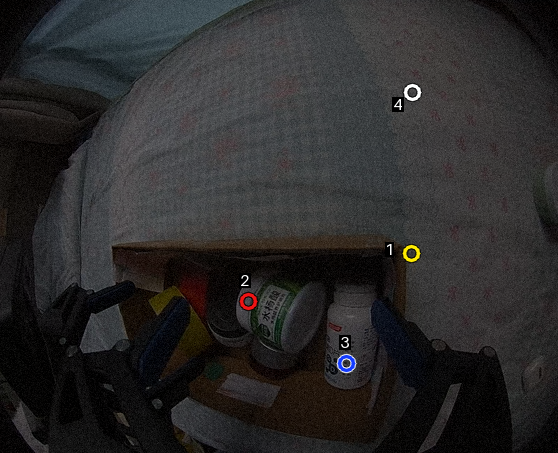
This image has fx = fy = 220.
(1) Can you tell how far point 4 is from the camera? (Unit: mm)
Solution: Roughly 158 millimeters.
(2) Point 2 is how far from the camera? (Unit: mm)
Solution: Point 2 sits about 175 millimeters away.
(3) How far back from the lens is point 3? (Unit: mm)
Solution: 159 millimeters from the camera.
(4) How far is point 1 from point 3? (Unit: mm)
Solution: Looks like 119 millimeters.
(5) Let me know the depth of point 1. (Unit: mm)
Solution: The depth is 176 millimeters.
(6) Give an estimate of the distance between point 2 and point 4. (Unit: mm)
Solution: About 273 millimeters.
